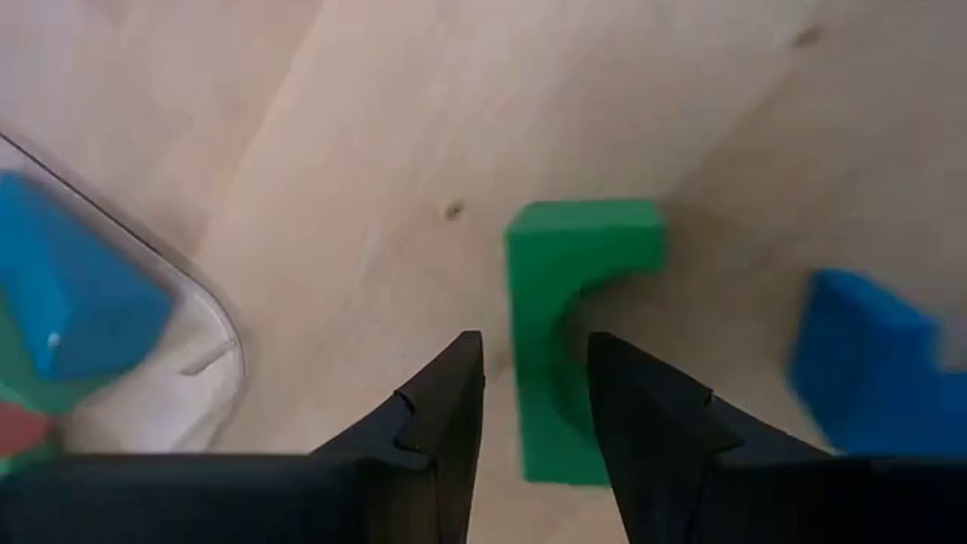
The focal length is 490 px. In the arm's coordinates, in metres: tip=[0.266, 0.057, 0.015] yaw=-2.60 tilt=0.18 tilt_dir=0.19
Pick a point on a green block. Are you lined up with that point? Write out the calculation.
Green block: pixel (579, 242)
Where the gripper would land: (532, 362)
Gap right in the image ~ 0.009 m
Gap up in the image ~ 0.028 m
Image right, in the arm's axes = (cos(yaw), sin(yaw)) = (cos(-2.60), sin(-2.60)) = (-0.857, -0.516)
Image up, in the arm's axes = (-sin(yaw), cos(yaw)) = (0.516, -0.857)
Move = gap right * image right + gap up * image up = 0.009 * (-0.857, -0.516) + 0.028 * (0.516, -0.857) = (0.007, -0.029) m
Target = tip + move = (0.266, 0.057) + (0.007, -0.029) = (0.273, 0.028) m
Distance to move = sqrt(0.007**2 + (-0.029)**2) = 0.030 m
Lined up (within 0.02 m)? 0.030 >= 0.02, so no
